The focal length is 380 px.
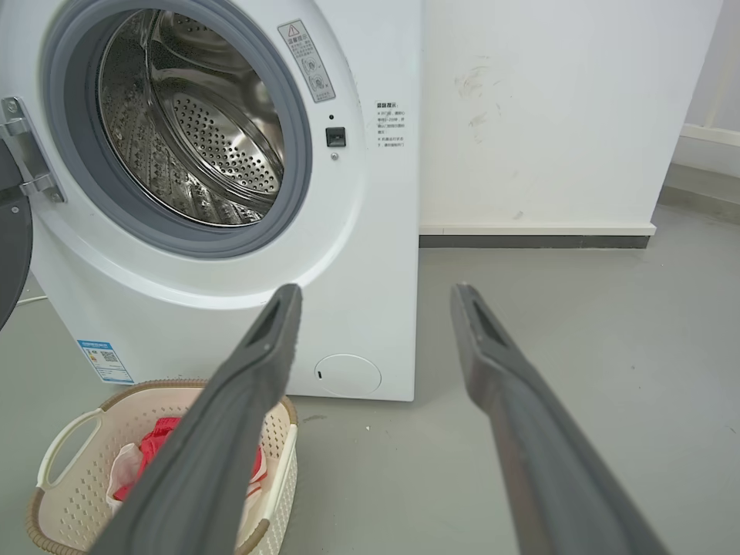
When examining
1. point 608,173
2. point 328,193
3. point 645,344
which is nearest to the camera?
point 328,193

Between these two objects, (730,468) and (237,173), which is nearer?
(730,468)

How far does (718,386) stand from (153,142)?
1231 mm

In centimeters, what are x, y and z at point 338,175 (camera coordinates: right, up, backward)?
(-4.0, 12.6, -47.0)

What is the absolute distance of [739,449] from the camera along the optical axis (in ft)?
1.970

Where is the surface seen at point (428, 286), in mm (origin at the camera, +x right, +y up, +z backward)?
(151, -23, -1009)

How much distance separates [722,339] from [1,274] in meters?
1.286

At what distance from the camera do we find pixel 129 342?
66.1cm

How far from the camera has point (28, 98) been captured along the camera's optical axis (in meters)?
0.455

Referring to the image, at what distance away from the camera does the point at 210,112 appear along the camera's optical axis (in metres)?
0.812

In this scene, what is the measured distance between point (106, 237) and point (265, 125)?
389 millimetres

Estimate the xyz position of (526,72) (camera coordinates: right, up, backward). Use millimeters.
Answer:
(368, 485, -892)

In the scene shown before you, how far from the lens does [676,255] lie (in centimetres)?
106.8

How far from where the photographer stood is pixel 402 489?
0.585 m

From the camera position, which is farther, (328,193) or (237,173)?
(237,173)

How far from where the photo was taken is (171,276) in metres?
0.586

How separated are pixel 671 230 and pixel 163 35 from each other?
1469 mm

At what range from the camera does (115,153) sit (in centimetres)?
55.0

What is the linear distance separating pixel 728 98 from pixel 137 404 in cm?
189.9

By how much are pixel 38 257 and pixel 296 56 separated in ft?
1.666

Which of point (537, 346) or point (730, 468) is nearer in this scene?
point (730, 468)

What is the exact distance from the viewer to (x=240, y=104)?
79.6 cm

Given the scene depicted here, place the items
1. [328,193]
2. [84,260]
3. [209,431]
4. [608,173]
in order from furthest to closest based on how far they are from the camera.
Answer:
[608,173], [84,260], [328,193], [209,431]
